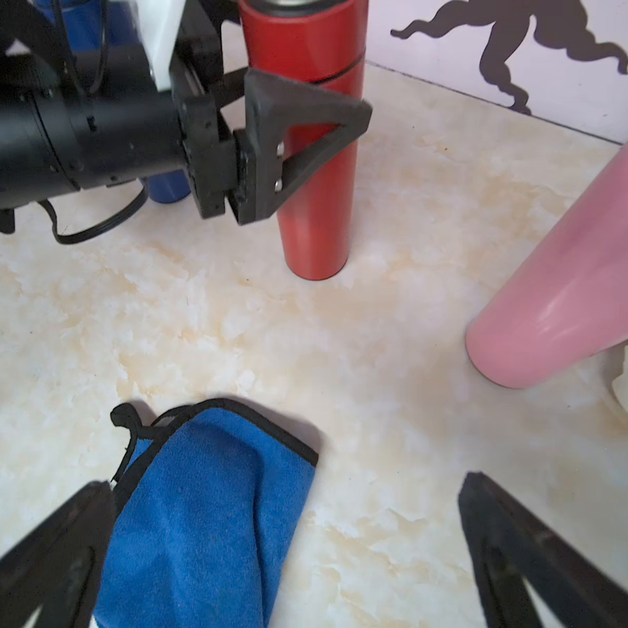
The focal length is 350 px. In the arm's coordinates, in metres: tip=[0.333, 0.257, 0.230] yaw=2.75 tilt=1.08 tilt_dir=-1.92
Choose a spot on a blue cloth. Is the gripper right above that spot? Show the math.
Blue cloth: at (213, 487)
Where the gripper would land: (302, 545)
Offset right in the image: about -0.067 m
Offset up in the image: about 0.033 m
Image right, in the arm's axes = (cos(yaw), sin(yaw)) = (cos(2.75), sin(2.75)) = (-0.924, 0.382)
Image up, in the arm's axes = (-sin(yaw), cos(yaw)) = (-0.382, -0.924)
Move = offset right * image right + offset up * image up = -0.067 * (-0.924, 0.382) + 0.033 * (-0.382, -0.924) = (0.049, -0.056) m
Target = tip + move = (0.333, 0.257) + (0.049, -0.056) = (0.382, 0.201) m
Distance to move = sqrt(0.049^2 + (-0.056)^2) = 0.074 m
Lined up (within 0.02 m)? 0.074 >= 0.02, so no
